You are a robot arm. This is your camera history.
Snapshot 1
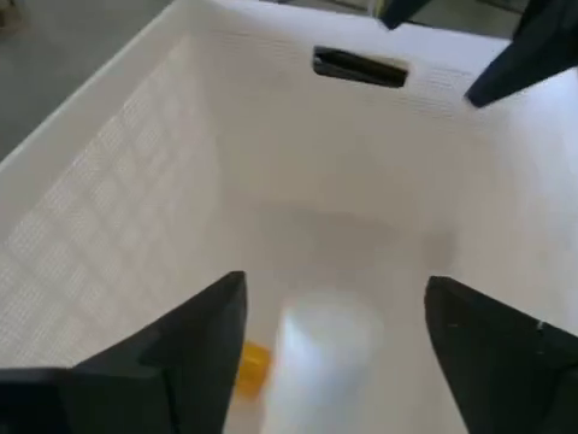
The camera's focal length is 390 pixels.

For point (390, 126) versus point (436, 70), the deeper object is point (390, 126).
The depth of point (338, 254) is 42 centimeters.
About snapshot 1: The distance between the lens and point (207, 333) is 7 centimeters.
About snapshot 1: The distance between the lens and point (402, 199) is 41 centimeters.
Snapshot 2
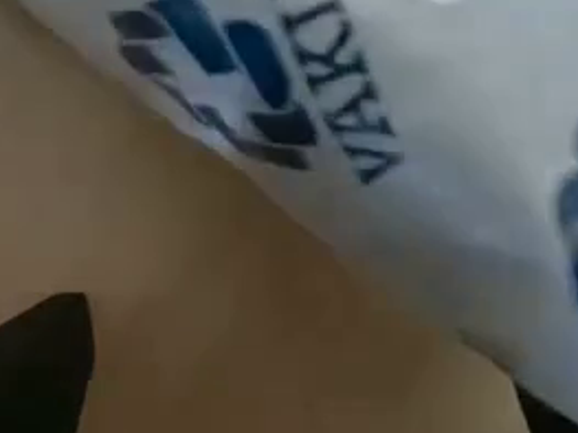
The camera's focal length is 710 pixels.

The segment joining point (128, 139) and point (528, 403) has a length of 7 centimeters.
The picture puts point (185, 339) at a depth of 12 centimeters.
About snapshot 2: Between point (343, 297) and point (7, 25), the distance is 7 centimeters.
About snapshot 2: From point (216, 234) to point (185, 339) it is 2 centimeters.
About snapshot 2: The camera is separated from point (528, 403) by 10 centimeters.
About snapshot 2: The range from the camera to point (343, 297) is 13 centimeters.
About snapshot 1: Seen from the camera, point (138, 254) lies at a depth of 31 centimeters.
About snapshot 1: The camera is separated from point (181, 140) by 35 centimeters.
